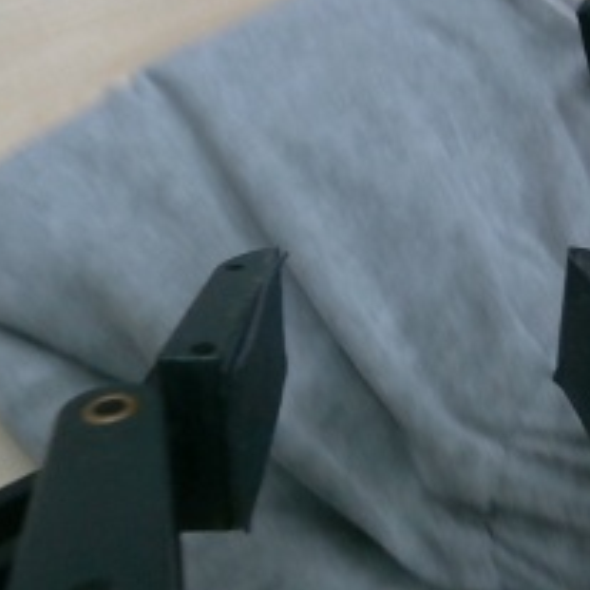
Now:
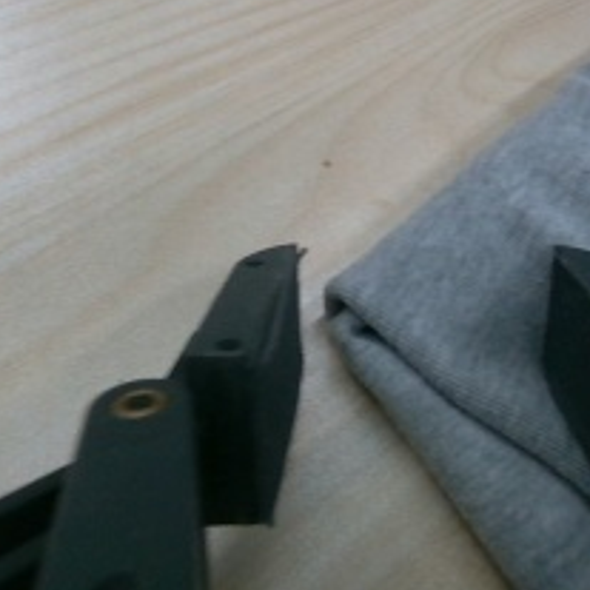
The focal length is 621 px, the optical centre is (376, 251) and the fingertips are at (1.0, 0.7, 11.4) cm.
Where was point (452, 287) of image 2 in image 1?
[1, 241]
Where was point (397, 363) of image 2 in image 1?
out of view
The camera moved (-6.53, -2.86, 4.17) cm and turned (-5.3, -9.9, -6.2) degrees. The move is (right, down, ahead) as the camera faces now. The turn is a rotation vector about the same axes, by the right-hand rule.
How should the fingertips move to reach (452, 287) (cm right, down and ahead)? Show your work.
Same point in image 1: (1, 241)
Lens distortion: small
Corrected for the turn = (1, 241) rotated by (5.3, 9.9, 6.2) degrees = (138, 154)
Parallax in x = 138 - 452 = -314 px
Pixels from centre = 138 - 376 = -238 px
Depth = (focal length × move right - pixels from centre × move ahead) / parallax = (621 × (-6.53) - (-238) × 4.17) / (-314) = (-4055.13 - (-992.46)) / (-314) = -3062.67 / (-314) = 9.8 cm
Right of the camera = (x - centre x) × depth / focal length = (452 - 376) × 9.8 / 621 = 1.2 cm
Down from the camera = (y - centre y) × depth / focal length = (287 - 251) × 9.8 / 621 = 0.6 cm
Offset = (right, down, depth) - fingertips = (1.2, 0.6, 9.8) - (1.0, 0.7, 11.4) = (0.2, -0.1, -1.6) cm
Would closing now pinch that exact spot? yes
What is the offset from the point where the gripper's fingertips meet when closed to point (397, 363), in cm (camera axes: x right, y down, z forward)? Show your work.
Same point in image 1: out of view, so can't triangulate
Estimated depth ≈ 9.3 cm
Right of the camera = (x - centre x) × depth / focal length = (397 - 376) × 9.3 / 621 = 0.3 cm
Down from the camera = (y - centre y) × depth / focal length = (363 - 251) × 9.3 / 621 = 1.7 cm
Offset = (right, down, depth) - fingertips = (0.3, 1.7, 9.3) - (1.0, 0.7, 11.4) = (-0.7, 1.0, -2.1) cm
Would closing now pinch that exact spot? yes
